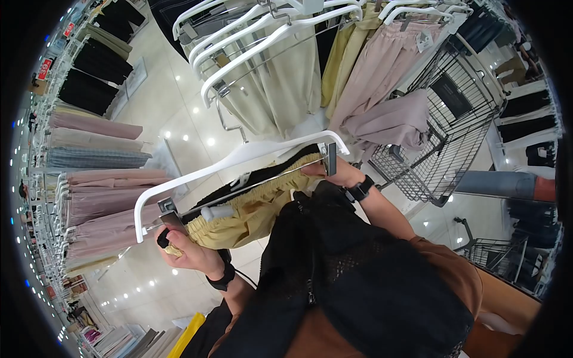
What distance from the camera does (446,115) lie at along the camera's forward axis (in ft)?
2.519

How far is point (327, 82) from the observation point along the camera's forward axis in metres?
0.857

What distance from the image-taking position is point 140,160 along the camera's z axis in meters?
1.086

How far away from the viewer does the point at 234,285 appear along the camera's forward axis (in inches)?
11.69

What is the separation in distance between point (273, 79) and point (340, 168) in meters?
0.469

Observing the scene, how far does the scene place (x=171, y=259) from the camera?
0.642 ft

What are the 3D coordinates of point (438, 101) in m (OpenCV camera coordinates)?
(0.889, -0.477, 0.755)

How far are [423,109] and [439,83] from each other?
0.443 meters

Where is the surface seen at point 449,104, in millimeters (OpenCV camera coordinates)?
(925, -442, 691)

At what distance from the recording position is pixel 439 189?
652 mm

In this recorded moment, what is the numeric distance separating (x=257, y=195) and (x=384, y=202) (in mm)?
260

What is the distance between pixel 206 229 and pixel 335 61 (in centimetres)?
78.6

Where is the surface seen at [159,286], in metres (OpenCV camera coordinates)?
(-1.887, 1.541, 1.803)

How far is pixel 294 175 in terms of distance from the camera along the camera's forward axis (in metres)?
0.326

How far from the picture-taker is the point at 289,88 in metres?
0.725

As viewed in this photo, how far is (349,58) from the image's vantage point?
1.619 ft
